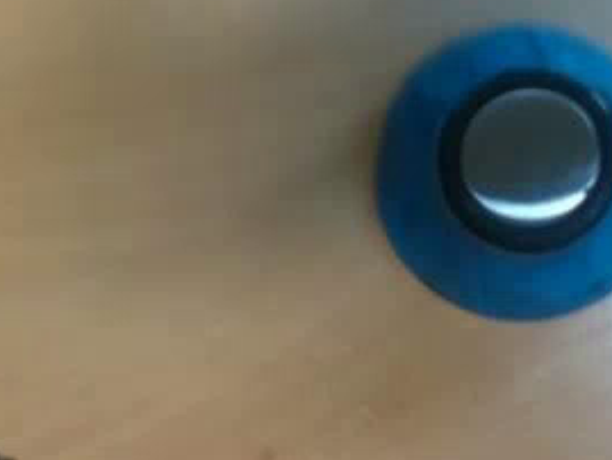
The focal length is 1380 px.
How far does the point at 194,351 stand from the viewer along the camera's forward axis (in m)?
0.251

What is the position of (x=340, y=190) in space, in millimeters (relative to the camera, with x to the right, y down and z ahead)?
(6, -7, 247)

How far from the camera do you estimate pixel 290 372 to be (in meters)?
0.249

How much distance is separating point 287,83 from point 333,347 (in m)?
0.048

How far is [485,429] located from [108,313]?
2.82 inches

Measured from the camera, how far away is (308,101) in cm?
24.7

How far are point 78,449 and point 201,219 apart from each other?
48mm

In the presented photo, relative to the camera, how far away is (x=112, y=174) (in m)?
0.252

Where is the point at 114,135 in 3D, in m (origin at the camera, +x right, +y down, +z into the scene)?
(-0.035, -0.017, 0.252)

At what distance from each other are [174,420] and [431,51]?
3.20 inches

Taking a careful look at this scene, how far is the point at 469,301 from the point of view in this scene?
0.790 feet

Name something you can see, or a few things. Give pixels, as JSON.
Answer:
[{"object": "blue tamper", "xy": [522, 174]}]

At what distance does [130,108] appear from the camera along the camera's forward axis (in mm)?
251

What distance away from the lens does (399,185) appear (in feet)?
0.791

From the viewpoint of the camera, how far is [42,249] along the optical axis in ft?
0.835
